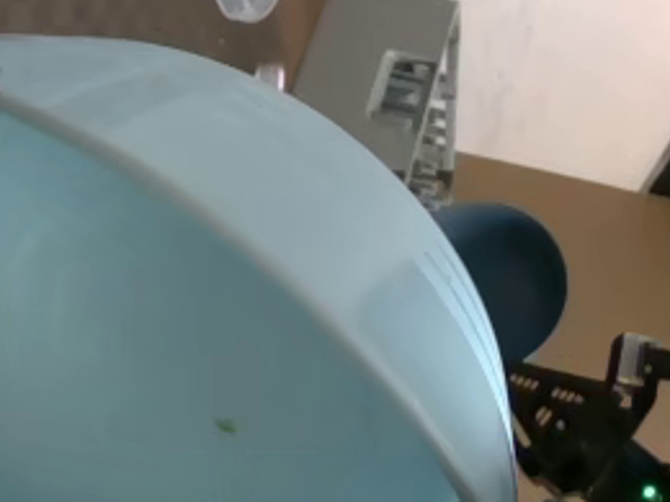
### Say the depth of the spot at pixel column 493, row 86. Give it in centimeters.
Around 100.1 centimeters

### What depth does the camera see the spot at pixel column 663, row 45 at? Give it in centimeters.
Around 81.2 centimeters

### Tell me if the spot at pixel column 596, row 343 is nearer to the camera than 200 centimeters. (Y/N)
Y

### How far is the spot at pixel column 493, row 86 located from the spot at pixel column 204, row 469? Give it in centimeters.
Around 91.6 centimeters

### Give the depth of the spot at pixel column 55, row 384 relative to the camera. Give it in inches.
Around 5.6 inches

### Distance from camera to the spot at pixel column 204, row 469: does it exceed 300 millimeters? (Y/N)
N

